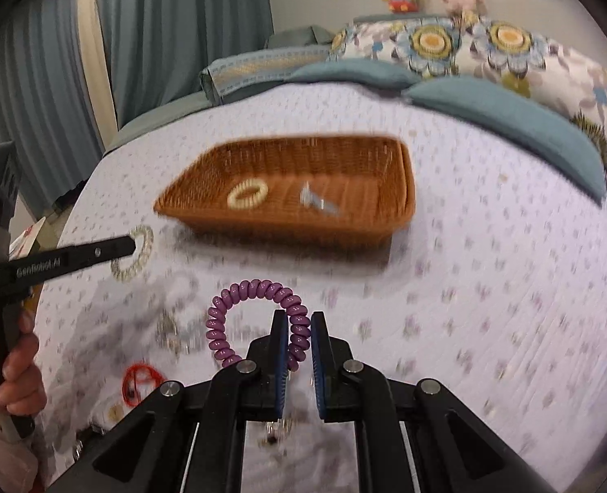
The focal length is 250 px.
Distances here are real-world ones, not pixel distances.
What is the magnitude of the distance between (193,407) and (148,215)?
1.240 feet

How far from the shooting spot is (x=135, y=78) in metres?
1.385

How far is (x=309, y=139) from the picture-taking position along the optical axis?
0.331 meters

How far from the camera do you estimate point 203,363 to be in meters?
0.173

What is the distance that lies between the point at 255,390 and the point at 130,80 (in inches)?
93.22

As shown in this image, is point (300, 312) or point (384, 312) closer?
point (300, 312)

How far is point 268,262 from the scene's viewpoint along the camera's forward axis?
0.829ft

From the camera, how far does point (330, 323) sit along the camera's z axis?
0.191 meters

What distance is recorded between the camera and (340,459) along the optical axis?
0.112m

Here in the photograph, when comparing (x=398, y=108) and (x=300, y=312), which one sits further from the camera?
(x=398, y=108)

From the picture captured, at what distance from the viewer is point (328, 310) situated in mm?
201

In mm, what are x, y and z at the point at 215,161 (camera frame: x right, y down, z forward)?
(-136, -133, 359)

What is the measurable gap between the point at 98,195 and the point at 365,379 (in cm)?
67.4

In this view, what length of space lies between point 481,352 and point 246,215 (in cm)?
22.8

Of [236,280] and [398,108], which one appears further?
[398,108]

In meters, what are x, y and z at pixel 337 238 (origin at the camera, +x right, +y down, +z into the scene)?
(0.030, -0.007, 0.220)

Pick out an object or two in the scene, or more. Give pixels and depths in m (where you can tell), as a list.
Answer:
- pale blue clip [317, 199]: 0.275 m
- clear spiral hair tie [143, 264]
- brown wicker basket [292, 227]: 0.207 m
- red cord [139, 380]
- cream spiral hair tie [247, 195]
- purple spiral hair tie [235, 305]

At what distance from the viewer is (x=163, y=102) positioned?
5.625 feet
